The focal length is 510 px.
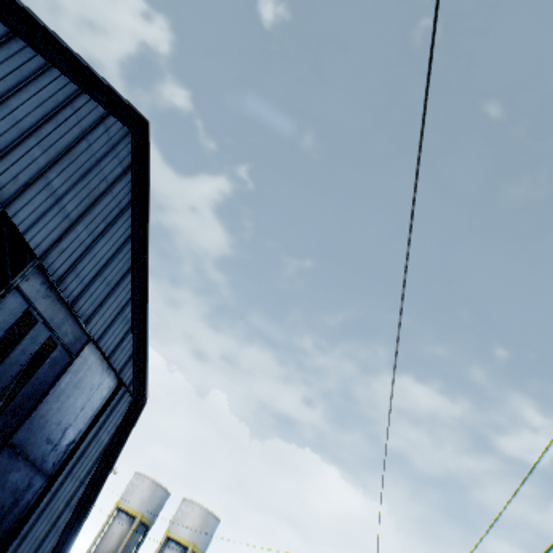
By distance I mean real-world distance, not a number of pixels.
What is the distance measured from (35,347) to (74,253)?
3.39m

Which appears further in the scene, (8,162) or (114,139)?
(114,139)

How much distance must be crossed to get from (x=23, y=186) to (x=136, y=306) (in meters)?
8.29

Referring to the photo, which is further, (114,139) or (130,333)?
(130,333)

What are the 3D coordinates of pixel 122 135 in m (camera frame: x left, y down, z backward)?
(5.71, -5.22, -18.18)

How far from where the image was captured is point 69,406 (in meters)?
20.1

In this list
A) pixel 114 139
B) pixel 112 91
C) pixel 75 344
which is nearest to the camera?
pixel 112 91

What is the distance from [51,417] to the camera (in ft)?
63.6

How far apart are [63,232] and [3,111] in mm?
4564

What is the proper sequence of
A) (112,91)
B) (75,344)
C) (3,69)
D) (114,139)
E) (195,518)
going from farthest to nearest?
(195,518) > (75,344) > (114,139) > (112,91) > (3,69)

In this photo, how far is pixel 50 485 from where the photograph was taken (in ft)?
66.3

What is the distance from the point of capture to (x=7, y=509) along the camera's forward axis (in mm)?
18684

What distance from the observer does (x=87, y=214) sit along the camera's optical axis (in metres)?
17.8

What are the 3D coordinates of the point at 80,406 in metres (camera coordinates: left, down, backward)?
(7.90, 5.09, -20.72)

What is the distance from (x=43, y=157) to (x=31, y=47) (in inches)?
127

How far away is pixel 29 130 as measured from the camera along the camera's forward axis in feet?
48.0

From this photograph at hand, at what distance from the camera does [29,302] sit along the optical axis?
16430mm

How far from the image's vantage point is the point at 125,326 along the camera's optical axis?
71.8ft

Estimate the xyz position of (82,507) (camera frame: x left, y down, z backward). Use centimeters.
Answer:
(853, 989, -2290)

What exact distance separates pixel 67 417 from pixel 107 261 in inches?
248

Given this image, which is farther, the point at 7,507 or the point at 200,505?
the point at 200,505

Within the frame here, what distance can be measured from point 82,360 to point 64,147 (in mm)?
8371

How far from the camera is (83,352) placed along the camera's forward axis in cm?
1990
